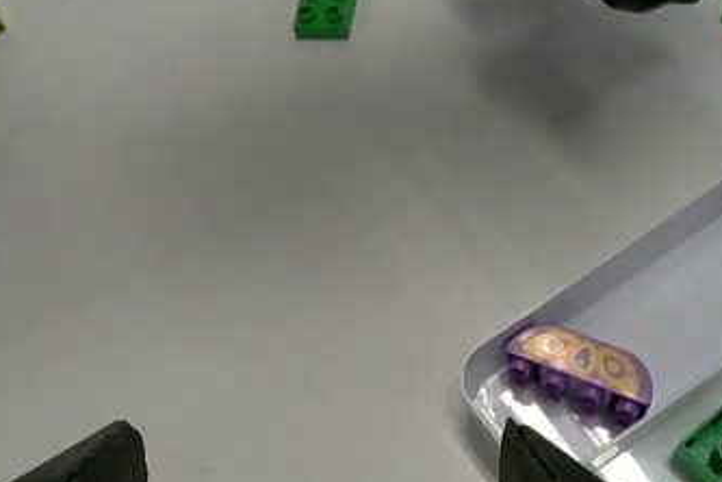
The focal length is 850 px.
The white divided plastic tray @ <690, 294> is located 290 mm from the end effector's fingertips.
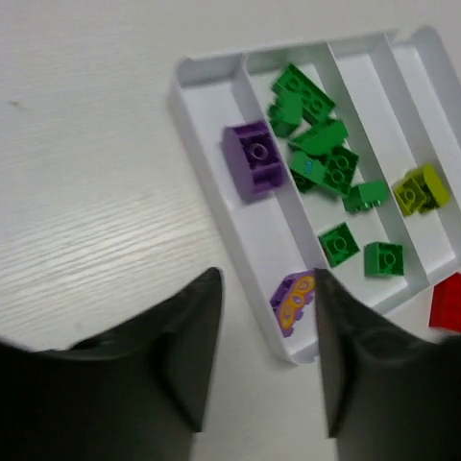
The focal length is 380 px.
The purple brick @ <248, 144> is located 190 mm from the end effector's fingertips.
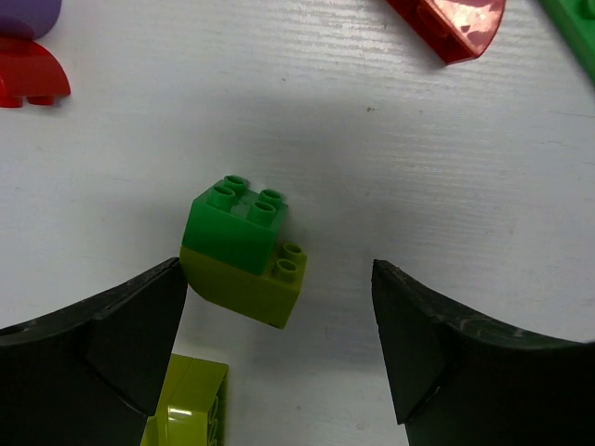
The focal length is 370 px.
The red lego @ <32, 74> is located 117 mm from the end effector's fingertips.
